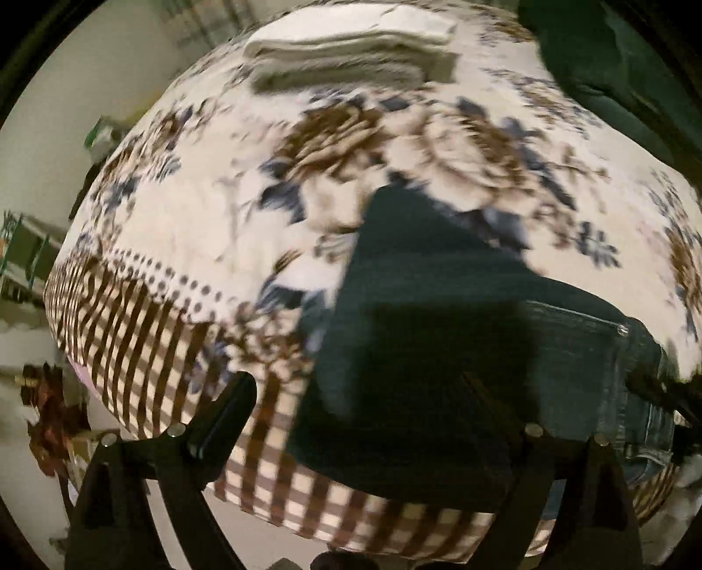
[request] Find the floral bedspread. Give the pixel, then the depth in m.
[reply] [220, 211], 0.260 m
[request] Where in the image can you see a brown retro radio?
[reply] can't see any brown retro radio
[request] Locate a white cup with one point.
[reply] not visible
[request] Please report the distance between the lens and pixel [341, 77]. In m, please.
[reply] 0.306
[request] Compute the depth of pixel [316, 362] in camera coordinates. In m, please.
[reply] 0.194
